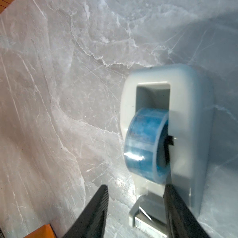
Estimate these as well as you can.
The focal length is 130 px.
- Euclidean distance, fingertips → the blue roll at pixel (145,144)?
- about 0.042 meters
